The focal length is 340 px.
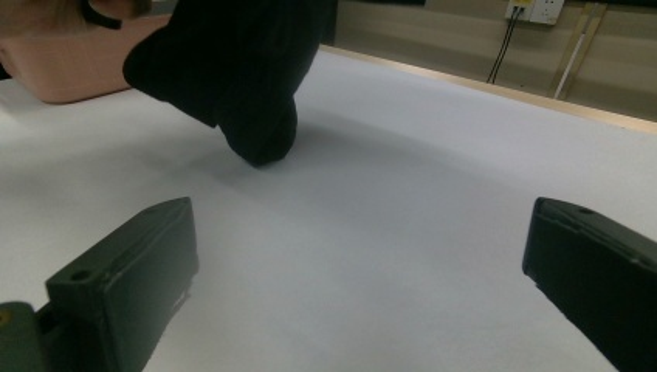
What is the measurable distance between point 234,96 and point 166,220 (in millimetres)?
159

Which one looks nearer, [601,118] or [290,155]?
[290,155]

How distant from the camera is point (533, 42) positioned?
1.26 metres

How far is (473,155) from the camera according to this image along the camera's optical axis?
28.7cm

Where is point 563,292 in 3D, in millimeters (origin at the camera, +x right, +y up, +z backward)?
(56, -25, -79)

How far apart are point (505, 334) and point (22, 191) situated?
315 mm

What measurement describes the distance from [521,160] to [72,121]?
41.7 cm

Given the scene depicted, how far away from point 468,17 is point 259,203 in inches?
56.89

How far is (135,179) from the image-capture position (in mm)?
249

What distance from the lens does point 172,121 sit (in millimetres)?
329

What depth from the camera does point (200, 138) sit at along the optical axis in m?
0.30

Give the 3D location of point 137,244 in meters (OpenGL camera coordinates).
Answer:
(-0.040, -0.012, -0.070)

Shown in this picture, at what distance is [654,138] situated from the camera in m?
0.32

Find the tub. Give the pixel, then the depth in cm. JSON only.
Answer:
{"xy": [68, 73], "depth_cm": 34.0}

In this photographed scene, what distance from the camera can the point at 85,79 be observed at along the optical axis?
1.161ft

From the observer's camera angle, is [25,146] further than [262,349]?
Yes

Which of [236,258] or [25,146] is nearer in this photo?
[236,258]

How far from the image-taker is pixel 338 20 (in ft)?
5.52
